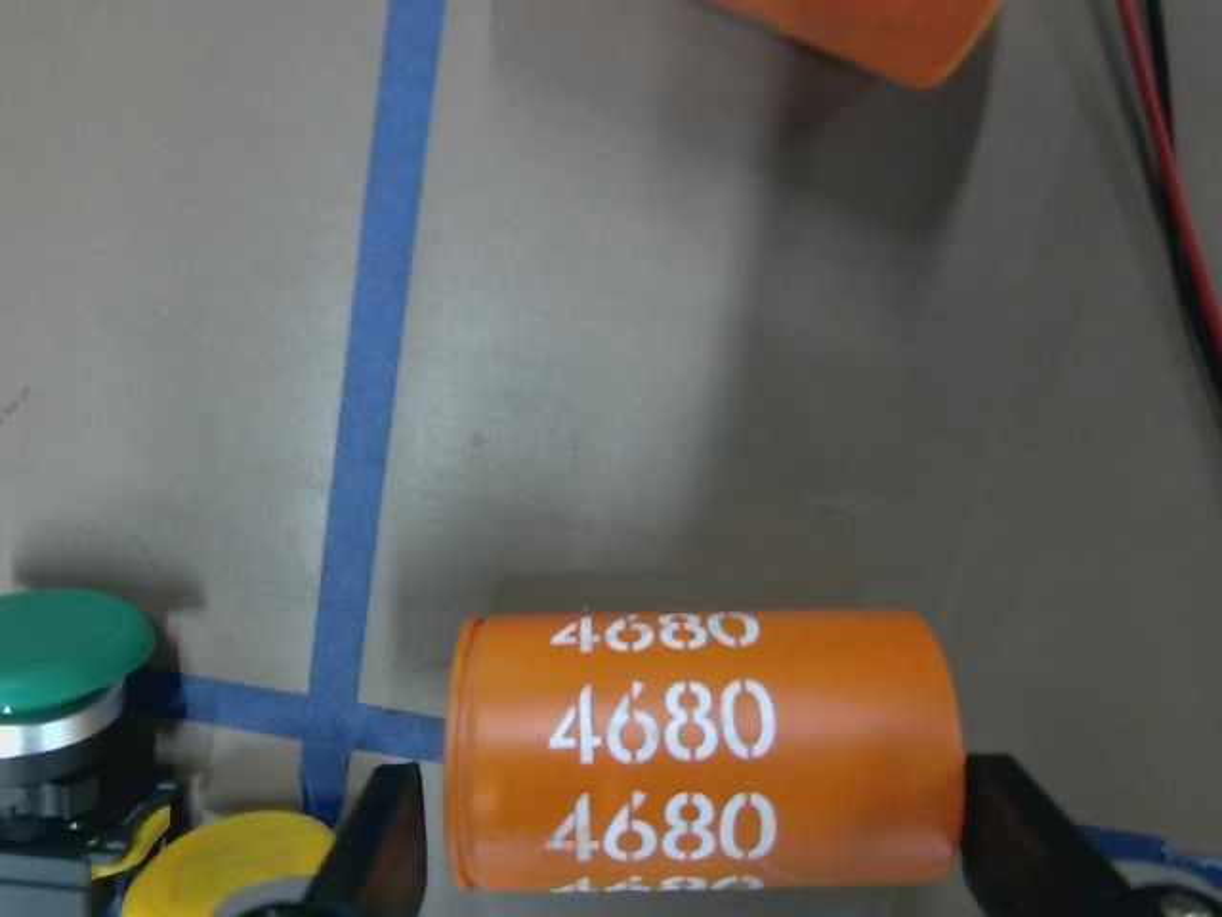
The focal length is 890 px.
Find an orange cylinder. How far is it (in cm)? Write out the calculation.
Position in the image: (728, 749)
Endpoints: (447, 754), (960, 746)
Span in pixels = sqrt((960 - 447)^2 + (754 - 746)^2) = 513 px
Actual span: about 7.7 cm
Depth = focal length * actual span / span in pixels = 890 * 7.7 / 513 = 13.4 cm
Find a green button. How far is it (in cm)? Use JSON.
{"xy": [69, 644], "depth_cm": 15.4}
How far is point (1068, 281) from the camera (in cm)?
16.7
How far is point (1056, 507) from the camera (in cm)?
17.4
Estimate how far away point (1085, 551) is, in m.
0.176
